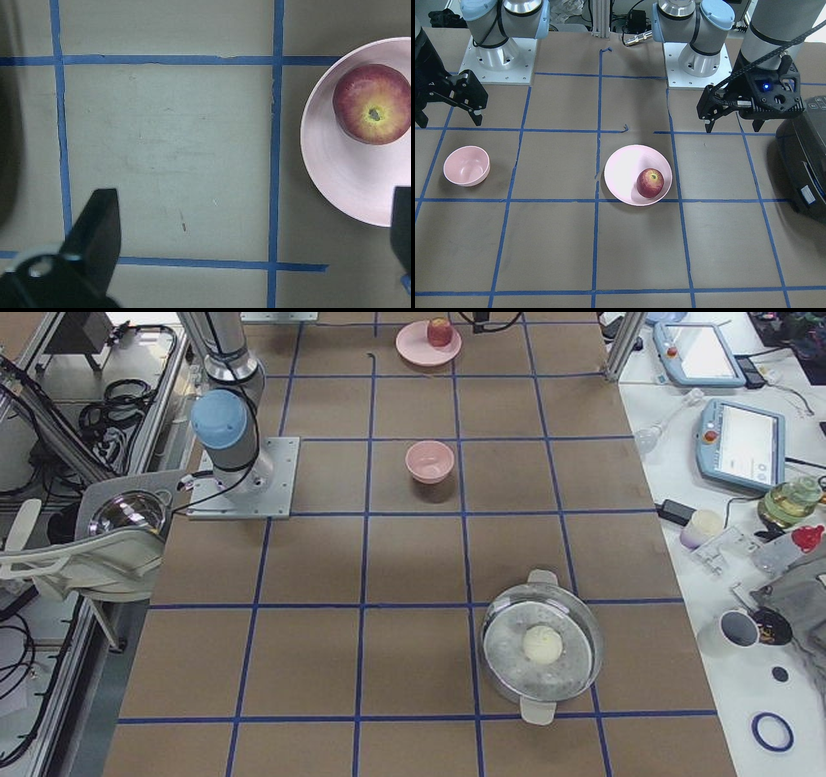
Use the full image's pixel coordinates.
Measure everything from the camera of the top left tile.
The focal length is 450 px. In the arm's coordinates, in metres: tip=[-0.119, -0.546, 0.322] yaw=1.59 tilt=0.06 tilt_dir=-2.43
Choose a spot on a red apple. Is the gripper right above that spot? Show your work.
Red apple: at (374, 105)
Going straight down, the gripper lands at: (252, 75)
Offset right in the picture: about 0.111 m
Offset up in the picture: about -0.019 m
Picture right, in the arm's axes = (cos(yaw), sin(yaw)) = (cos(1.59), sin(1.59)) = (-0.019, 1.000)
Picture up, in the arm's axes = (-sin(yaw), cos(yaw)) = (-1.000, -0.019)
Move = offset right * picture right + offset up * picture up = 0.111 * (-0.019, 1.000) + (-0.019) * (-1.000, -0.019) = (0.017, 0.111) m
Goal = tip + move = (-0.119, -0.546) + (0.017, 0.111) = (-0.102, -0.435) m
Length of the move = sqrt(0.017^2 + 0.111^2) = 0.112 m
Lined up (within 0.02 m)? 0.112 >= 0.02, so no
